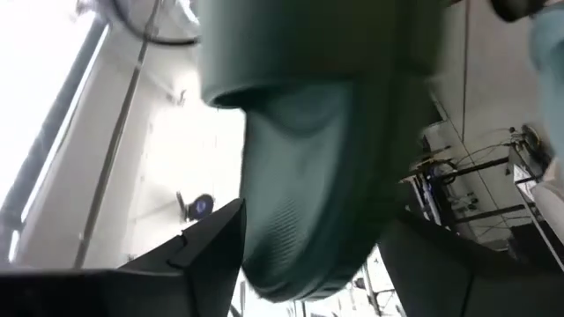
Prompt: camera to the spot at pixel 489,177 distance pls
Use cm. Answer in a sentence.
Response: The spot at pixel 489,177 sits 339.9 cm from the camera.

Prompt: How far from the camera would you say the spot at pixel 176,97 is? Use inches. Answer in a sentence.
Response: The estimated depth of the spot at pixel 176,97 from the camera is 128.8 in.

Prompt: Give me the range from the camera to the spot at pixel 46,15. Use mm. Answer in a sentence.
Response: The spot at pixel 46,15 has a depth from the camera of 2152 mm.

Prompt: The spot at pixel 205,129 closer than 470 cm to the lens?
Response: Yep.

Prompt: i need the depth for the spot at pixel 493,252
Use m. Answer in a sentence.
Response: In camera coordinates, the spot at pixel 493,252 has a depth of 0.065 m.

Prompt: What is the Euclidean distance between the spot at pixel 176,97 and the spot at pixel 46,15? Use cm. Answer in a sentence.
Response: The estimated distance from the spot at pixel 46,15 to the spot at pixel 176,97 is 131.3 cm.

